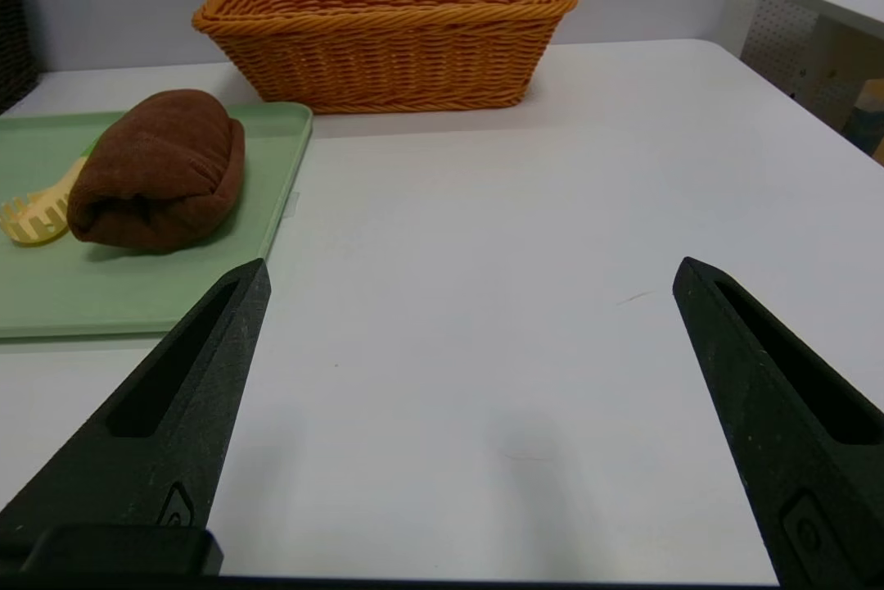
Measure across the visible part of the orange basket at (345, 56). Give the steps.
Physical size ≈ 24.3 cm
Opposite edges: (228, 56), (541, 56)
Size in pixels = 541 - 228 = 313 px
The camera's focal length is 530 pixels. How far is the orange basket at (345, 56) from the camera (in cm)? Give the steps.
Depth = focal length × physical size / size in pixels = 530 × 24.3 / 313 = 41.1 cm
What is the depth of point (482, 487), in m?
0.198
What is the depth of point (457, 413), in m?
0.223
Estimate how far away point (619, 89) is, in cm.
47.3
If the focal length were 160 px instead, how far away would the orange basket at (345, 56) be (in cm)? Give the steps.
Depth = focal length × physical size / size in pixels = 160 × 24.3 / 313 = 12.4 cm
